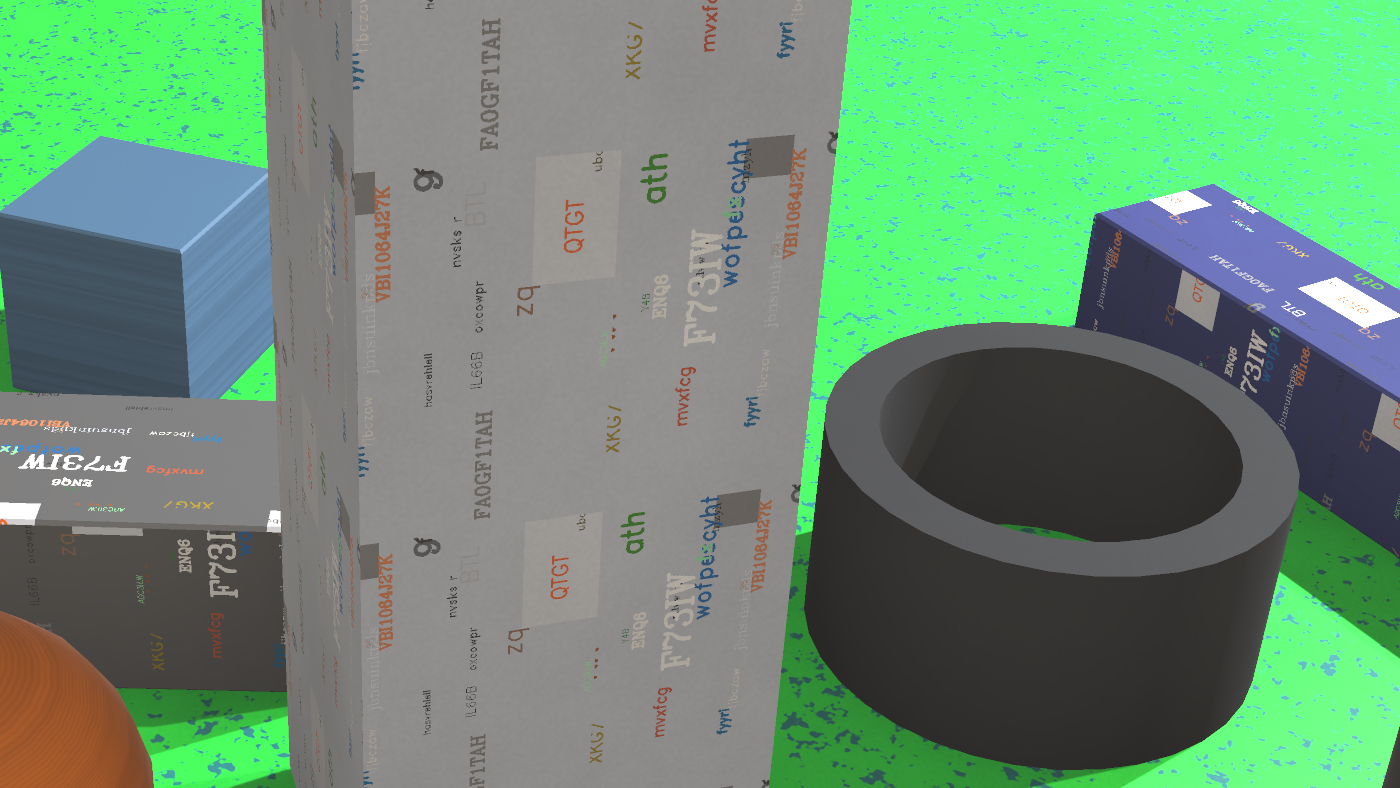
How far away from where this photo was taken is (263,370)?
56.6 centimetres

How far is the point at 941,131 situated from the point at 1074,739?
0.31m

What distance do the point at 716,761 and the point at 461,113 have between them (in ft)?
0.43

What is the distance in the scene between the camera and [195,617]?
1.464 ft

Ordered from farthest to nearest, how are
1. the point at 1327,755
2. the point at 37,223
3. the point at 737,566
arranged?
1. the point at 37,223
2. the point at 1327,755
3. the point at 737,566

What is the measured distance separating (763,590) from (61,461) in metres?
0.17

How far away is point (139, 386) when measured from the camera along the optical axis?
53.8 centimetres

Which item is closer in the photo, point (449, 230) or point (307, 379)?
point (449, 230)

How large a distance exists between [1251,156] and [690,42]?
1.478 feet

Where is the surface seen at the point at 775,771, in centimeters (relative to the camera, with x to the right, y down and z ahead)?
(1.5, 7.5, 44.7)

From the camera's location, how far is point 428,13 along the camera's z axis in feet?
0.95

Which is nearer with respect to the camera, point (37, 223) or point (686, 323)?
point (686, 323)

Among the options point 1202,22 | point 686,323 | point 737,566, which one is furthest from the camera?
point 1202,22

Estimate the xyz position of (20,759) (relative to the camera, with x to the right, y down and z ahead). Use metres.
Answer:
(-0.104, 0.056, 0.342)

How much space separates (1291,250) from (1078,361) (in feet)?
0.34

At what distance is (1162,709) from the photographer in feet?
1.48

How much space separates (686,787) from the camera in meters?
0.38

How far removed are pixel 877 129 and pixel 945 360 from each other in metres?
0.23

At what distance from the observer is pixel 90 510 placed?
43.7cm

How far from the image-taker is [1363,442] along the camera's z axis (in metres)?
0.53

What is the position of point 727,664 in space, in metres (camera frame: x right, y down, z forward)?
(0.004, 0.044, 0.366)

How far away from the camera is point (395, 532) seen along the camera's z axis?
33.0 cm
